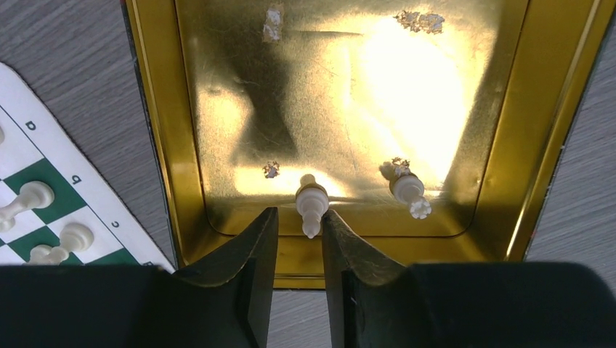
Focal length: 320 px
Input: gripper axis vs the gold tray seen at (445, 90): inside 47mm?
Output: no
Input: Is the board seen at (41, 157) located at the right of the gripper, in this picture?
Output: no
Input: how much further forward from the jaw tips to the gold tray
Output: 60mm
